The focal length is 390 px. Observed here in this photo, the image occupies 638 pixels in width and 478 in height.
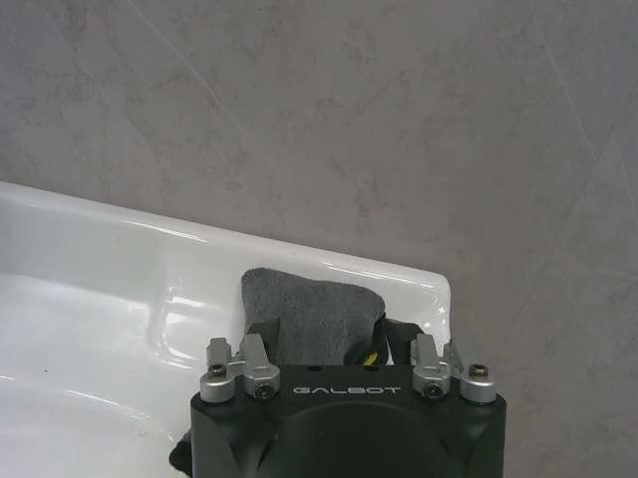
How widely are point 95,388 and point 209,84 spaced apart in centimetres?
21.3

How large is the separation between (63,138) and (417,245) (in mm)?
275

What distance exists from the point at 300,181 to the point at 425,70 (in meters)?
0.111

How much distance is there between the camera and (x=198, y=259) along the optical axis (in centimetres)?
29.3

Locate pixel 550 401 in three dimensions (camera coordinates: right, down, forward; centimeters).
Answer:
(23.9, 16.2, 38.8)

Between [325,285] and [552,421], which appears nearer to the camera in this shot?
[325,285]

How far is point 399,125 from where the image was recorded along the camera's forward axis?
0.867 feet

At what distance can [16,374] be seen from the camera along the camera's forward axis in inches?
9.62

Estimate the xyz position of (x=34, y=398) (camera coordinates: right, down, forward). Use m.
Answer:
(-0.173, 0.098, 0.239)

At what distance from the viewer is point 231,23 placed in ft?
0.786

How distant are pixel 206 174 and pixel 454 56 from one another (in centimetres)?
18.5

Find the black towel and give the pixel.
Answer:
[314,299]

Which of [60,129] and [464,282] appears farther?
[464,282]

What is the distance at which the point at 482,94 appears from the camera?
0.252m

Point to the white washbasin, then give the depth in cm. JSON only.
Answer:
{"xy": [90, 249], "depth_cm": 28.9}

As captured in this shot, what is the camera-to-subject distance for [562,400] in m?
0.387

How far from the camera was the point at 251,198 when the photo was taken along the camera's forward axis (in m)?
0.295

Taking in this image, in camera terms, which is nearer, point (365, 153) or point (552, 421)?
point (365, 153)

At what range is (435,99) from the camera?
0.255 meters
